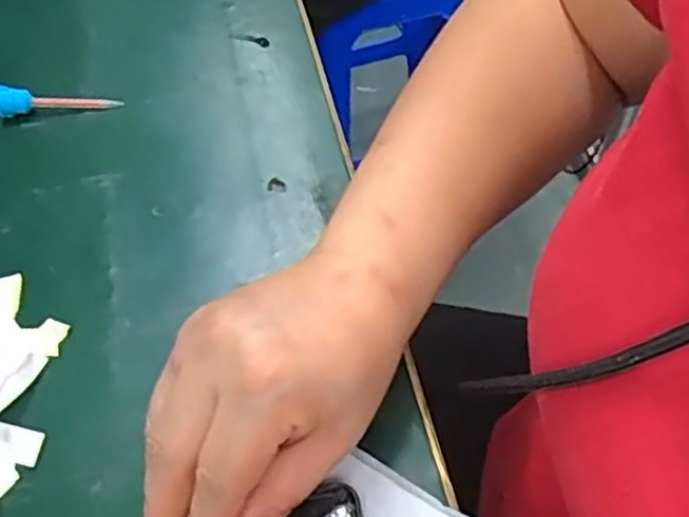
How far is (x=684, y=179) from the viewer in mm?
204

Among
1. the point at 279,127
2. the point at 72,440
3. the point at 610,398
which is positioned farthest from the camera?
the point at 279,127

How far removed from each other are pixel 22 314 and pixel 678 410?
11.91 inches

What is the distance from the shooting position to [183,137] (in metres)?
0.434

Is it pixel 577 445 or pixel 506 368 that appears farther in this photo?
pixel 506 368

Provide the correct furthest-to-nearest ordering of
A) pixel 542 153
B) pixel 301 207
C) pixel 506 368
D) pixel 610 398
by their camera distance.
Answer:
pixel 506 368 > pixel 301 207 > pixel 542 153 > pixel 610 398

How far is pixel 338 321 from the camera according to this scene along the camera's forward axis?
26.5cm

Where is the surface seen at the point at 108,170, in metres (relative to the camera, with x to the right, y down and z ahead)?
(-0.138, -0.051, 0.422)

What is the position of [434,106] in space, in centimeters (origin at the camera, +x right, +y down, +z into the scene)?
(4.1, -6.9, 33.7)

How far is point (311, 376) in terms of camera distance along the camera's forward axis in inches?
9.73

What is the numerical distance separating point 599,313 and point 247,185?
239mm

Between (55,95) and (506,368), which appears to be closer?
(55,95)

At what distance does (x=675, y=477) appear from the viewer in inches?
7.27

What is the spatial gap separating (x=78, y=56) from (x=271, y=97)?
14.4 cm

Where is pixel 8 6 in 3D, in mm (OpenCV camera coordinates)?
(-249, -187, 543)

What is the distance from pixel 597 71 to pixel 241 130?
200 mm

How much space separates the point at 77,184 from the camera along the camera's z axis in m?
0.415

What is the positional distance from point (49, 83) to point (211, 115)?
0.374 feet

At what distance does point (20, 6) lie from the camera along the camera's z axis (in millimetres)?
541

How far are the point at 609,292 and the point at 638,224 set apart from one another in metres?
0.022

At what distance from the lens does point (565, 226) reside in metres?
0.266

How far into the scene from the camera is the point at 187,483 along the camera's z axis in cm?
25.8

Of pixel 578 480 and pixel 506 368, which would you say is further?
pixel 506 368
